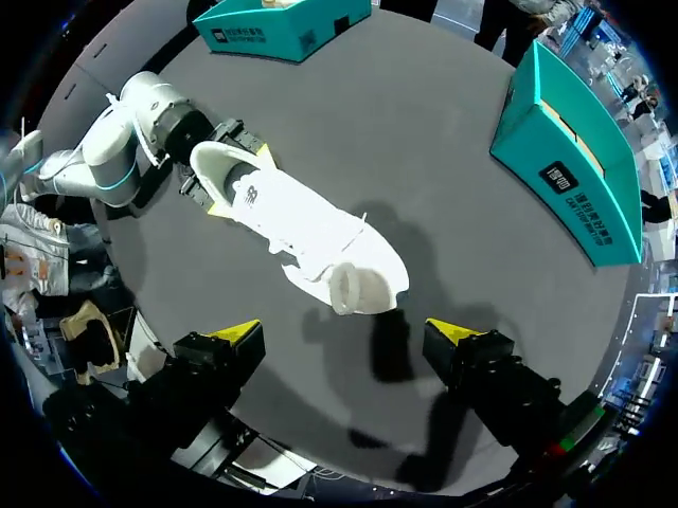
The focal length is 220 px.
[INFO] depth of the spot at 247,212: 21.2 centimetres
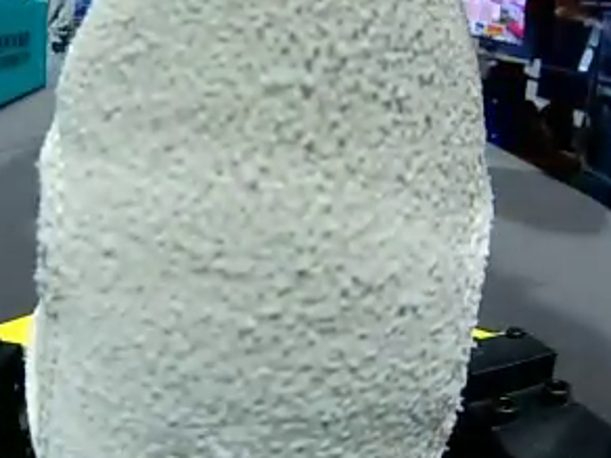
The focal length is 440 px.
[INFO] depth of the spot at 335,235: 5.0 centimetres
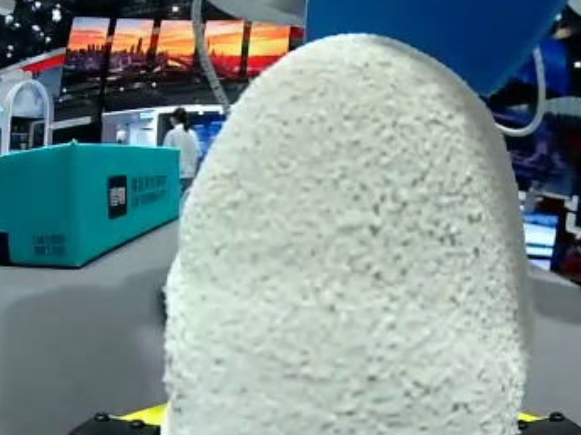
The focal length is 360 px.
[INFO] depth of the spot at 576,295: 30.5 centimetres
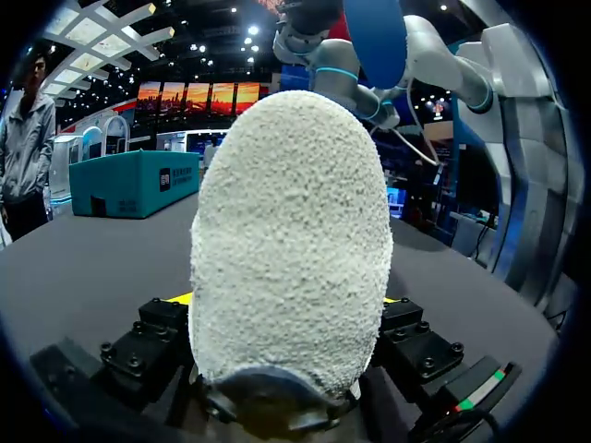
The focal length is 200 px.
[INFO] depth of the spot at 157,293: 14.0 centimetres
